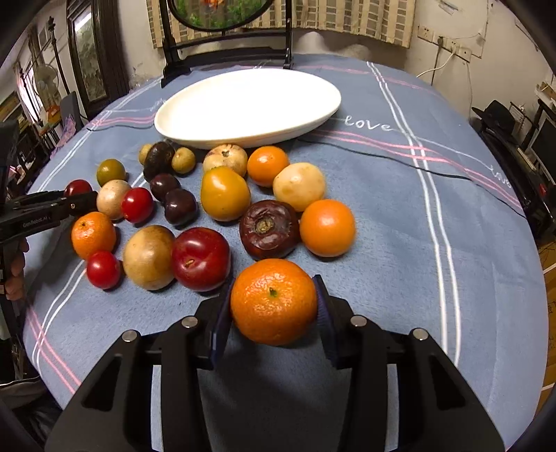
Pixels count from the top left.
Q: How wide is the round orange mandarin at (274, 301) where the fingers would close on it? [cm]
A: 4.2 centimeters wide.
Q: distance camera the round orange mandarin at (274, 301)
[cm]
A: Depth: 9.2 centimeters.
